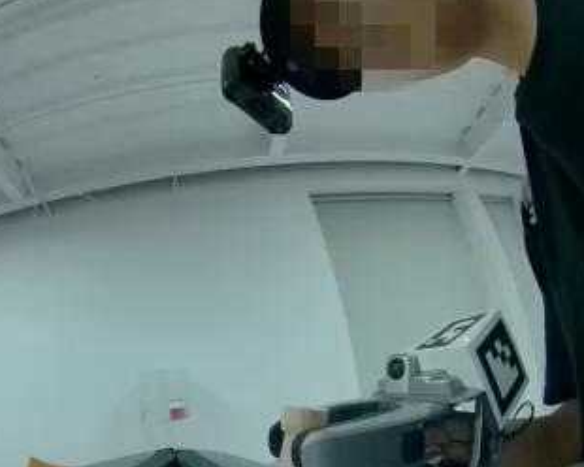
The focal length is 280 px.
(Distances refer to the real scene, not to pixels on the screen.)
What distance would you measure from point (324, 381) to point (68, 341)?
174.6cm

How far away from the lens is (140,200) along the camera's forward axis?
2.125m

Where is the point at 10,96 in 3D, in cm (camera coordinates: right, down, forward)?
(-163.8, -106.8, 126.7)

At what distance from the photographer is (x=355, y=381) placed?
176.3 cm

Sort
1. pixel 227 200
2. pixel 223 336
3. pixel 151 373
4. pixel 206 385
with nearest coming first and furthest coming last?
pixel 151 373
pixel 206 385
pixel 223 336
pixel 227 200

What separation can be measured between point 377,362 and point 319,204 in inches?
52.97

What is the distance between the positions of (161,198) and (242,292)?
3.377 feet

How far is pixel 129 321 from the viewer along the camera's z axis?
1583mm

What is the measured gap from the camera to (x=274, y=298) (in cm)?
192.4

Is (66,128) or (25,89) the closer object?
(25,89)

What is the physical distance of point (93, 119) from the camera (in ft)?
5.632

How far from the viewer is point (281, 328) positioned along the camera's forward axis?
1.822 m

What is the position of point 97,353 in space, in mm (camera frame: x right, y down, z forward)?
(-1212, 732, 1406)

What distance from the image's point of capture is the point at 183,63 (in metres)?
1.709

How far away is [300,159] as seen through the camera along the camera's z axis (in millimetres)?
2446

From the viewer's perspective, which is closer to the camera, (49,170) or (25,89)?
(25,89)

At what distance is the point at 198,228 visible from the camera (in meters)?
2.087

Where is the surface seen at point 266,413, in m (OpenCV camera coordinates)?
(-0.084, 1.051, 1.506)

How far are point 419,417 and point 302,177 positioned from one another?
2486 mm

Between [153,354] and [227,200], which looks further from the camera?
[227,200]

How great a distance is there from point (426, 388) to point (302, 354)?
1.683 meters

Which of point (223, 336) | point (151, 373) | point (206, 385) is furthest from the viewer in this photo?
point (223, 336)

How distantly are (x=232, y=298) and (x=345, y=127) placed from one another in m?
1.734
